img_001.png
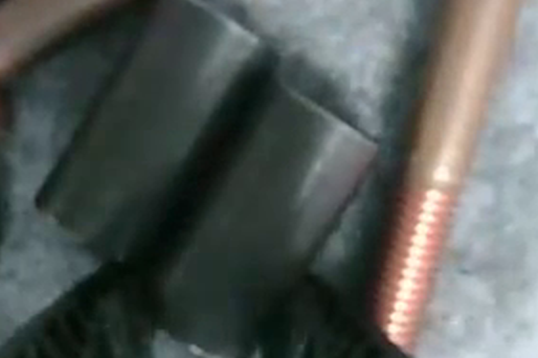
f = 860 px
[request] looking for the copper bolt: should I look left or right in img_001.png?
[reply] right
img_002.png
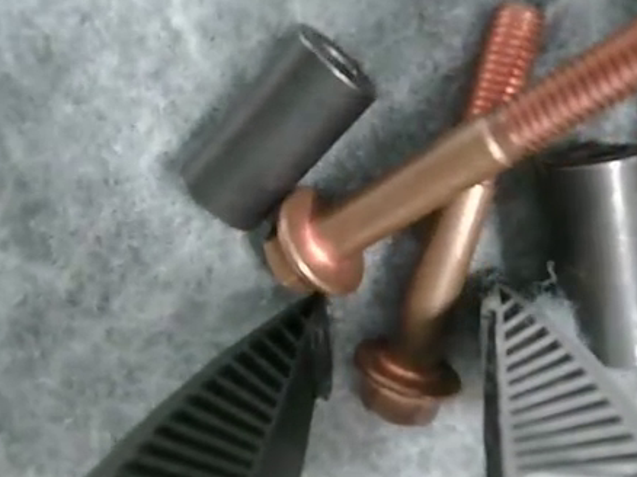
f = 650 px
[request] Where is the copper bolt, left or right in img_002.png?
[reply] right
